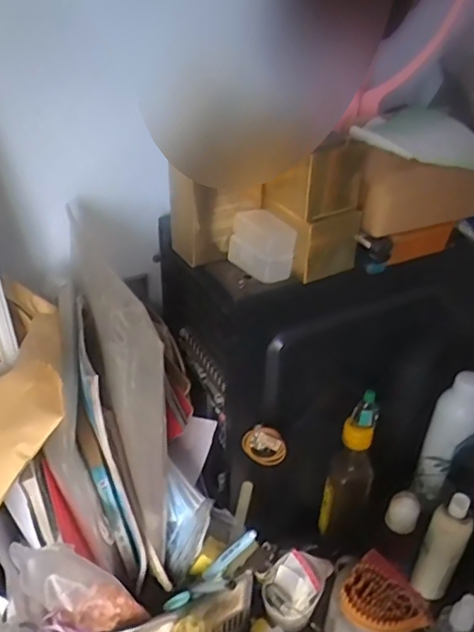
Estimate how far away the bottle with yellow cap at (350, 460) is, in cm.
68.4
